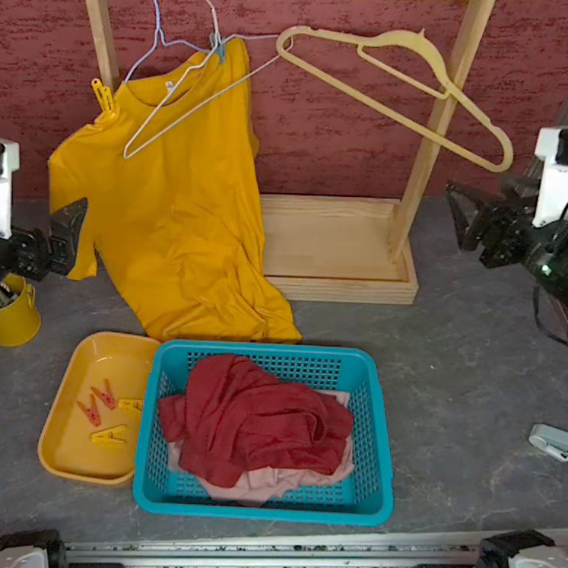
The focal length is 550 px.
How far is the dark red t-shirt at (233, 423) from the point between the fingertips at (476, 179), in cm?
44.5
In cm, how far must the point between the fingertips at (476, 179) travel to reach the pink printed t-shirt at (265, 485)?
51.3
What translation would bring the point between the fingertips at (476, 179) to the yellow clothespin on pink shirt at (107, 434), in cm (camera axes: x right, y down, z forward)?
-47.1, 37.3, 27.5
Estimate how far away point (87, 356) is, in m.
0.934
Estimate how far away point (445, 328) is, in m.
1.042
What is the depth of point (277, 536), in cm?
81.2
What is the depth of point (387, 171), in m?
1.191
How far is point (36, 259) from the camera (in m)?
0.546
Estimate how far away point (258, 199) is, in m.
1.023
